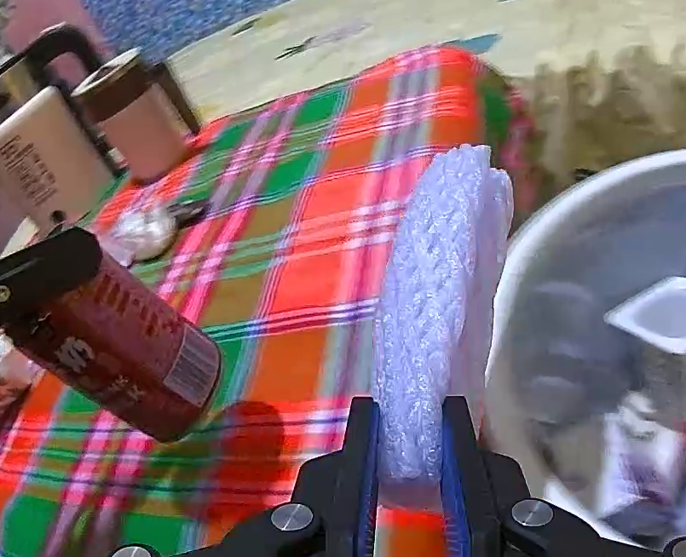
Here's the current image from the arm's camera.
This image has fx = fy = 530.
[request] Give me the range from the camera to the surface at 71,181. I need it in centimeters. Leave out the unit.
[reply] 56.7
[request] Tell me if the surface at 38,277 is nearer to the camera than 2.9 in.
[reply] no
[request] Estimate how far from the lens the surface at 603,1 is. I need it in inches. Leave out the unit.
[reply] 25.2
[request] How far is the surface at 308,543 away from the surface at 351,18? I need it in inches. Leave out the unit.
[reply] 45.9
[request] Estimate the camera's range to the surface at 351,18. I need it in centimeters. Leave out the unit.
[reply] 106.3
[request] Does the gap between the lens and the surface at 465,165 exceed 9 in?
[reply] no
